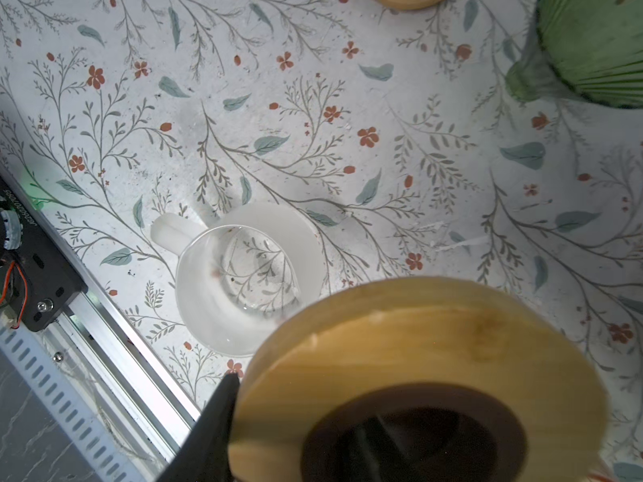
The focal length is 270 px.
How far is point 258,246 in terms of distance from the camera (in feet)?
0.78

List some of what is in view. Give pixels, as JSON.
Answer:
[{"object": "held wooden ring", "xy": [419, 354]}]

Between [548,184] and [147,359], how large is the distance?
0.38 m

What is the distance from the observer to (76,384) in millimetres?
246

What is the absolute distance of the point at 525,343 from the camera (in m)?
0.06

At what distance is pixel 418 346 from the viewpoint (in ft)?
0.20

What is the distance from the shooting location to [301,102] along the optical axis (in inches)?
9.00

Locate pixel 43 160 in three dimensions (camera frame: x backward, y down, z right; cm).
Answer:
(-23.3, -7.4, -27.2)

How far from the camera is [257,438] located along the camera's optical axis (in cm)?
6.7

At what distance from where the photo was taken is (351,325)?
0.189 ft

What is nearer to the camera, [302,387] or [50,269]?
[302,387]

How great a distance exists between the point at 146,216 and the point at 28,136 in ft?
0.47

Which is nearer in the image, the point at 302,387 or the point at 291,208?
the point at 302,387

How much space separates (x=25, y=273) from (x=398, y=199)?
1.167 ft

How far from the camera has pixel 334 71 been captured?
227 millimetres

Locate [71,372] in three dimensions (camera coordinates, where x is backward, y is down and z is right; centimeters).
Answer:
(-24.5, 12.4, -25.0)

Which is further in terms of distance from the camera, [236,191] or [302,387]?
[236,191]

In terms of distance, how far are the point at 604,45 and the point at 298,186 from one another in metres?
0.21
